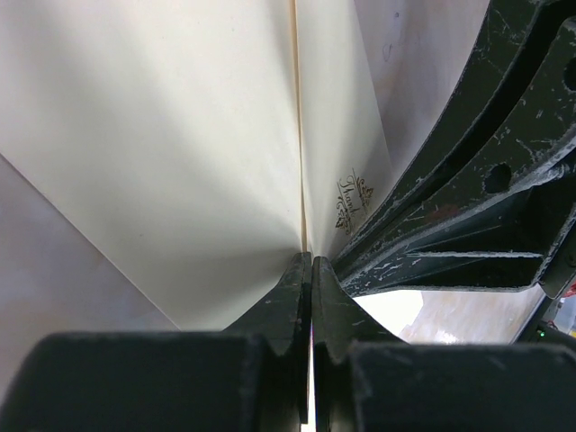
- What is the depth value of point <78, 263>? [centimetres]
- The depth is 9.9 cm.
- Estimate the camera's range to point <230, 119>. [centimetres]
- It's roughly 11.5 cm from the lens.
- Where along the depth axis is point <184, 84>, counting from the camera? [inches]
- Close to 4.0 in.
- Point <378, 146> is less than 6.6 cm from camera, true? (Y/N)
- N
